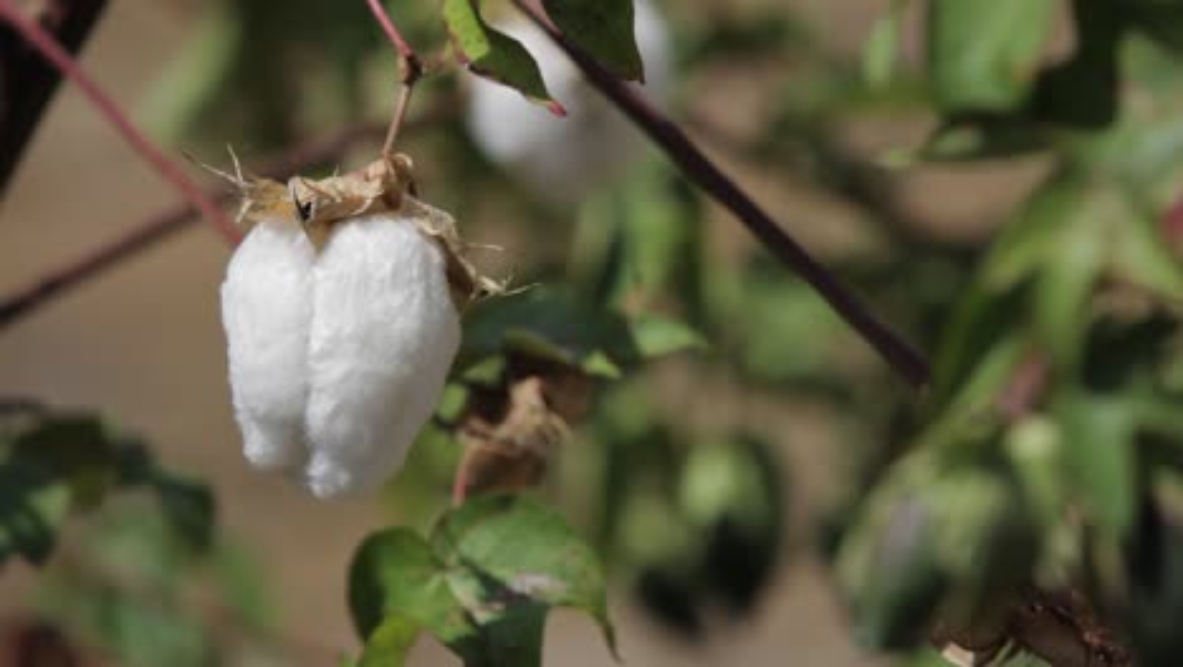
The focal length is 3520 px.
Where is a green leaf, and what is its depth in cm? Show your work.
Location: (524, 557)
Edges: (446, 516), (605, 597)
Span in the image = sqrt((605 - 446)**2 + (597 - 516)**2) = 178 px
True span ~ 3.2 cm
Depth = focal length * true span / span in the image = 3520 * 3.2 / 178 = 63.3 cm
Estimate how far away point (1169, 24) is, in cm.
77.0
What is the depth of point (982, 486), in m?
0.796
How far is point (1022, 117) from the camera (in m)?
0.799
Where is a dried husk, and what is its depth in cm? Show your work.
Location: (357, 203)
Edges: (208, 168), (504, 284)
Span in the image = sqrt((504 - 208)**2 + (284 - 168)**2) = 318 px
True span ~ 5.1 cm
Depth = focal length * true span / span in the image = 3520 * 5.1 / 318 = 56.5 cm
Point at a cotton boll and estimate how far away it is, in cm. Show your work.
Location: (375, 349)
Edges: (352, 491), (395, 213)
Span in the image = sqrt((395 - 352)**2 + (491 - 213)**2) = 281 px
True span ~ 4.4 cm
Depth = focal length * true span / span in the image = 3520 * 4.4 / 281 = 55.1 cm
